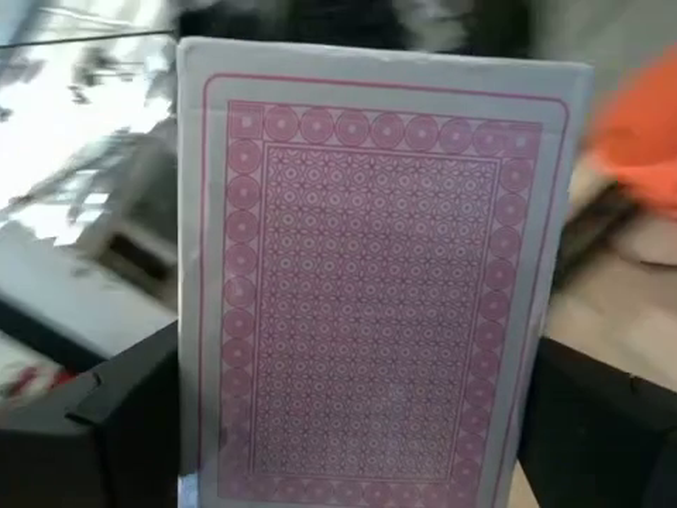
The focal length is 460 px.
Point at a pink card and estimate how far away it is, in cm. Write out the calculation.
Position in the image: (375, 161)
Edges: (182, 273), (550, 273)
Size in pixels = 550 - 182 = 368 px
Real size ~ 6.2 cm
Distance = focal length * real size / size in pixels = 460 * 6.2 / 368 = 7.8 cm
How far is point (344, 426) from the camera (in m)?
0.083
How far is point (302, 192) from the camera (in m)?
0.073
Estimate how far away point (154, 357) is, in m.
0.080
